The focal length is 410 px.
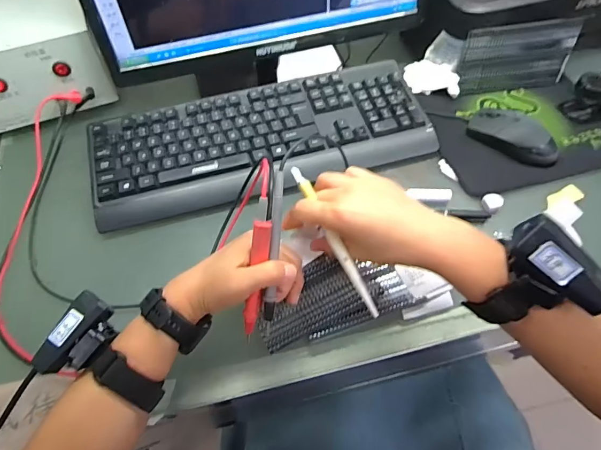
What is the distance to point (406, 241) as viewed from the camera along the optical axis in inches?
12.78

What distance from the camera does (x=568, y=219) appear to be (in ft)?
1.441

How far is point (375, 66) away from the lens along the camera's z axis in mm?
586

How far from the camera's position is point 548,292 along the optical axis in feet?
0.941

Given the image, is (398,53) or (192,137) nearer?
(192,137)

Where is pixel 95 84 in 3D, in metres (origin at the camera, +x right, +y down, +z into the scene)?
(-0.289, -0.198, 0.560)

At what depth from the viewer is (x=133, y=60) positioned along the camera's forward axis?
0.512 metres

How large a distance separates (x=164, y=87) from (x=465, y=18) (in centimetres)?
52.4

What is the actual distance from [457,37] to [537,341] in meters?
0.420

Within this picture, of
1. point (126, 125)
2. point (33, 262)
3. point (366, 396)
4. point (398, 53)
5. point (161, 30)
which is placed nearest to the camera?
point (33, 262)

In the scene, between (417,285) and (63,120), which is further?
(63,120)

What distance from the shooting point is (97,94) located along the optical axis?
56.8cm

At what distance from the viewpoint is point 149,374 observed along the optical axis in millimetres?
338

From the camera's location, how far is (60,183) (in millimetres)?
532

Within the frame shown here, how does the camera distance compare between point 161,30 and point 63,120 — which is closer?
point 63,120

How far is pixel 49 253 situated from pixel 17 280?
4.7 centimetres

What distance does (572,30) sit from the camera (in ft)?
2.018

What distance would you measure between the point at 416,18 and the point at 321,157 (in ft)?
0.859

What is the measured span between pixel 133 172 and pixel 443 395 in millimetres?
515

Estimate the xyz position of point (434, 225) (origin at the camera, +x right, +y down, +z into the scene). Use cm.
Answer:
(10.5, 0.1, 32.4)

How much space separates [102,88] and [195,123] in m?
0.164

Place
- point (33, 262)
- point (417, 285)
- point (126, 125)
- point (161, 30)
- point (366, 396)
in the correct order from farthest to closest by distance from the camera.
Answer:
point (161, 30) → point (366, 396) → point (126, 125) → point (33, 262) → point (417, 285)

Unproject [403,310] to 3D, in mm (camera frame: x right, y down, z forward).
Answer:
(106, 89, 428)
